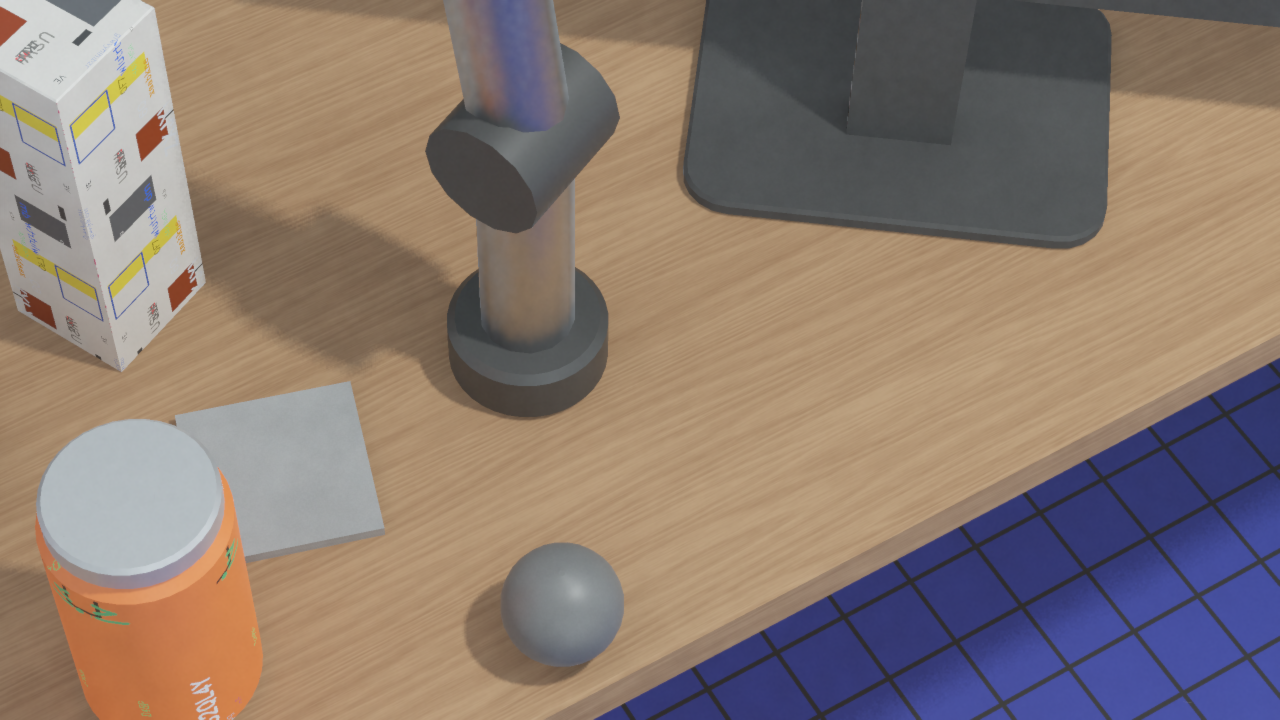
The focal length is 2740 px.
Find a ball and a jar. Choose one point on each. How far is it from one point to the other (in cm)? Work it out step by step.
Ball: pixel (562, 604), depth ≈ 122.2 cm
Jar: pixel (149, 574), depth ≈ 111.6 cm
Difference across the image ≈ 16.7 cm
Depth difference = 122.2 - 111.6 = 10.6 cm
Straight-line distance = √(difference across the image² + depth difference²) = √(16.7² + 10.6²) = 19.8 cm
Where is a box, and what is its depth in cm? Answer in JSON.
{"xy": [92, 175], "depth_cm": 123.7}
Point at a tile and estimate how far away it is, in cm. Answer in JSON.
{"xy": [293, 469], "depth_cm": 131.5}
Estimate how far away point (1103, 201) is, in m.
1.41
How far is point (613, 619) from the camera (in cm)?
123.5
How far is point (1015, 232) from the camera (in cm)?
140.1
